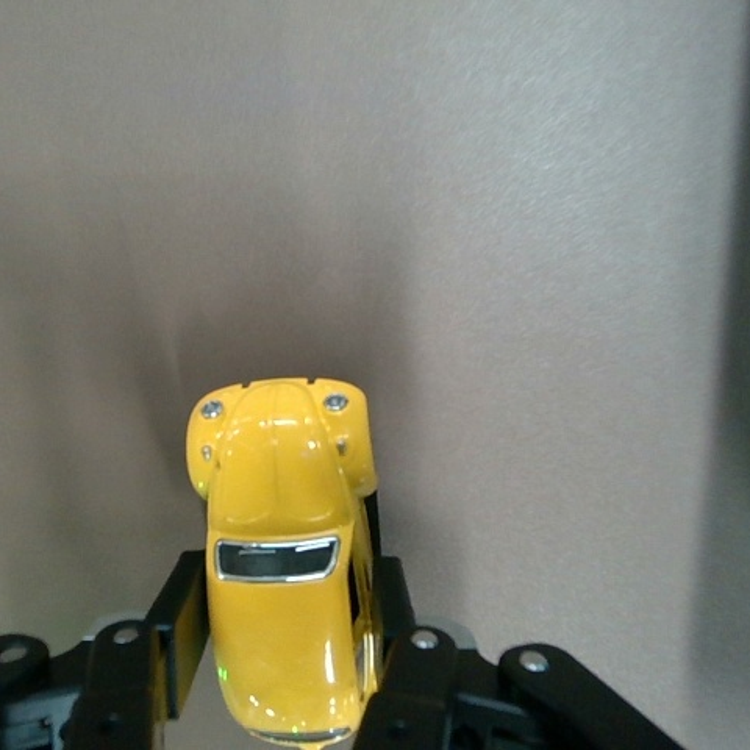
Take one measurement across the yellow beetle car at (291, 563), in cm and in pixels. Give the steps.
Real span ≈ 4.0 cm
Edge pixels: (208, 574), (372, 553)
Span in pixels = √((372 − 208)² + (574 − 553)²) = 165 px
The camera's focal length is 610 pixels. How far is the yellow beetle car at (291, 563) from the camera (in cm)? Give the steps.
Distance from the camera = focal length × real span / span in pixels = 610 × 4.0 / 165 = 14.8 cm
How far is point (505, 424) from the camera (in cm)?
17.1
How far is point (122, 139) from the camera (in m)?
0.16
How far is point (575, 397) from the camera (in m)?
0.17
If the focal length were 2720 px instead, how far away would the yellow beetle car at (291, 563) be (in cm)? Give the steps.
Distance from the camera = focal length × real span / span in pixels = 2720 × 4.0 / 165 = 65.9 cm
